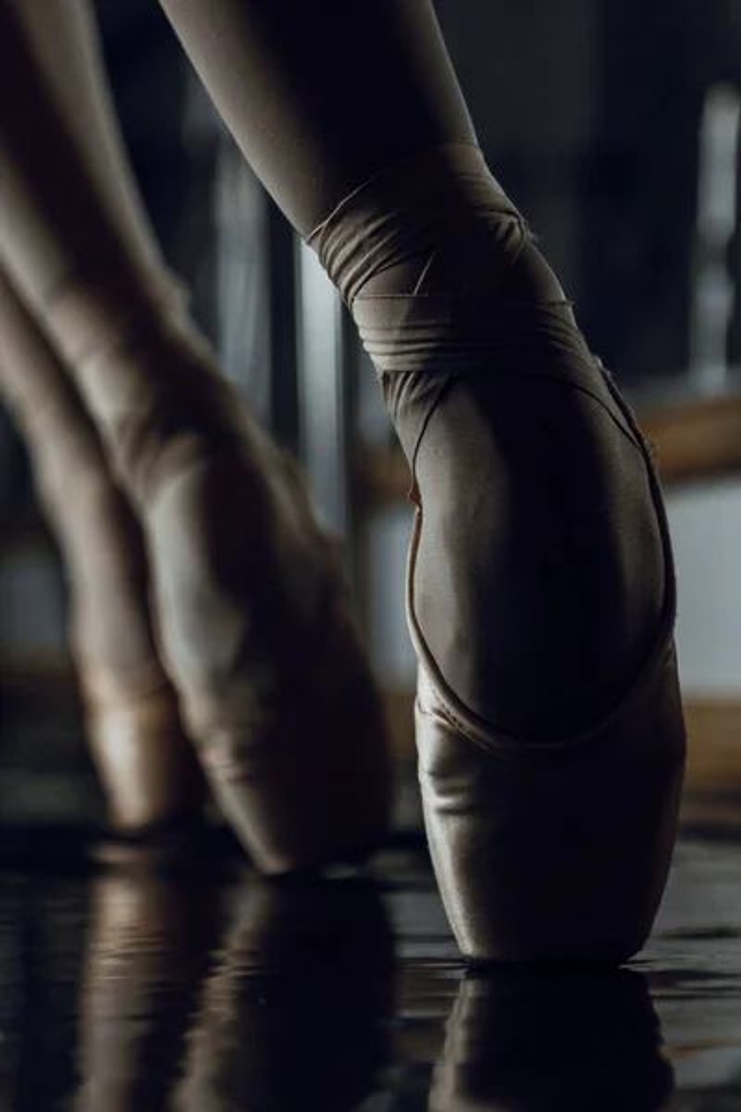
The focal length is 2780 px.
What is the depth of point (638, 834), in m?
0.852
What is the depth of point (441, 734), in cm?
85.6
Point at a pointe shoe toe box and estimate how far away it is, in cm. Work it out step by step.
Location: (554, 827)
Edge pixels: (447, 909), (684, 734)
Size in pixels = √((684 − 447)² + (909 − 734)²) = 295 px
True size ≈ 9.0 cm
Distance = focal length × true size / size in pixels = 2780 × 9.0 / 295 = 84.8 cm
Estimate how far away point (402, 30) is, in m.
0.851
